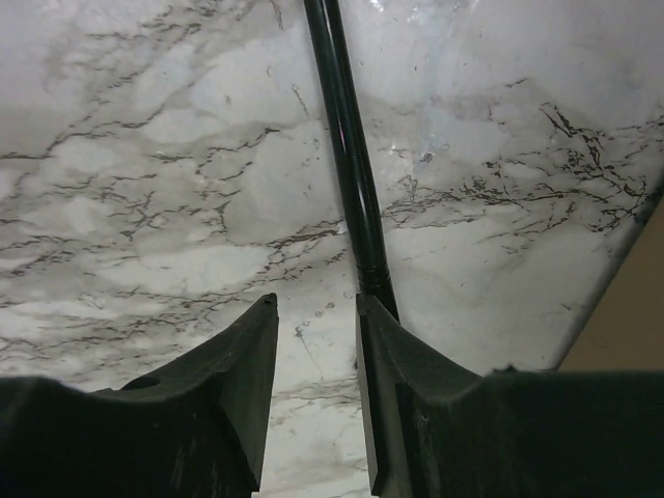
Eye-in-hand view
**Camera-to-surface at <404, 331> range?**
4.2 inches.

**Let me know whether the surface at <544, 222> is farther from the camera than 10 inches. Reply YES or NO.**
NO.

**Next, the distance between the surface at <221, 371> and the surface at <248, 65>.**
4.3 inches.

